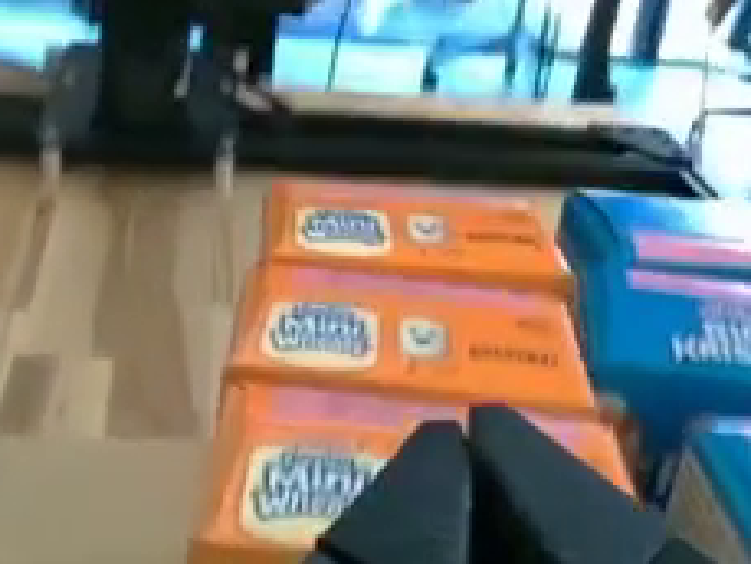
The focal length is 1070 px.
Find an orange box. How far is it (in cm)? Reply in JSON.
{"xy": [355, 329], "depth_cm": 21.3}
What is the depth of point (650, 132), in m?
0.807
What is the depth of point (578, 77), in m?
2.981
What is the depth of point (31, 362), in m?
0.481
